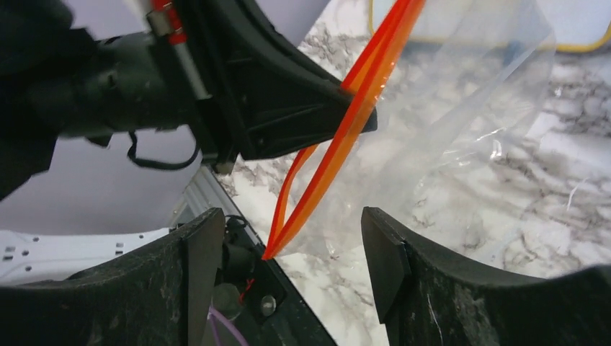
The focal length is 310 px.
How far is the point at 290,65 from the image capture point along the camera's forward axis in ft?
0.540

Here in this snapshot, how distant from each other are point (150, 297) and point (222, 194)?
1.914 ft

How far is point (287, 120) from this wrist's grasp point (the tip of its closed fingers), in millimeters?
63

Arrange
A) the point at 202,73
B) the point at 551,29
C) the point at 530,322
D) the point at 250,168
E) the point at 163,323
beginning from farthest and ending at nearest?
the point at 250,168
the point at 551,29
the point at 202,73
the point at 163,323
the point at 530,322

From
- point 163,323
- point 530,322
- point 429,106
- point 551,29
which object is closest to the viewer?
point 530,322

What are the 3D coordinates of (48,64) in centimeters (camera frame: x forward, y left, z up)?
(16.9, 14.2, 6.1)

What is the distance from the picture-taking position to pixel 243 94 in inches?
6.73

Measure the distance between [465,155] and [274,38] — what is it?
30.4 cm

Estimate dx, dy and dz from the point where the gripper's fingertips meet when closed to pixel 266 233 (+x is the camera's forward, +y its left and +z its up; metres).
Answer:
(0.387, 0.065, -0.081)

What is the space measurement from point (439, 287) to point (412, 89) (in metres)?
0.436

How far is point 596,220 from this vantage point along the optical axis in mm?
292

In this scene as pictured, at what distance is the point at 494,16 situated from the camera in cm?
36.5

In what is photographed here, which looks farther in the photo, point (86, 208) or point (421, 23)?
point (86, 208)

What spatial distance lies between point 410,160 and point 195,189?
0.490 m

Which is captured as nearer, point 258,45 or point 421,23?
point 258,45

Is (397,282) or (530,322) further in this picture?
(397,282)

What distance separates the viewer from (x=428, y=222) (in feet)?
1.256

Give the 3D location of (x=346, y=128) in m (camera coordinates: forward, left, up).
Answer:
(0.177, -0.022, 0.026)

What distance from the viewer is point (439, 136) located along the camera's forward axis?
409mm

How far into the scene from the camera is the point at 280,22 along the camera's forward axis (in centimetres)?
64.6

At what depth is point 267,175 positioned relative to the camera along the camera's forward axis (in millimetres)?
581

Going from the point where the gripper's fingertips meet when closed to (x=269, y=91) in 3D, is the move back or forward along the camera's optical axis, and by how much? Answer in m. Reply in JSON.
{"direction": "forward", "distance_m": 0.024}

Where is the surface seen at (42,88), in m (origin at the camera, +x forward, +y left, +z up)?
(0.171, 0.148, 0.048)

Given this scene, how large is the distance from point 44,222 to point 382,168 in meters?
0.628

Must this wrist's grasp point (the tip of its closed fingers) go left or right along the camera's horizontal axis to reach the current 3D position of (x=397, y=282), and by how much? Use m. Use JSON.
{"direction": "right", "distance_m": 0.034}

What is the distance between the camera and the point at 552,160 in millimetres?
327

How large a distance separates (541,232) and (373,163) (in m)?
0.214
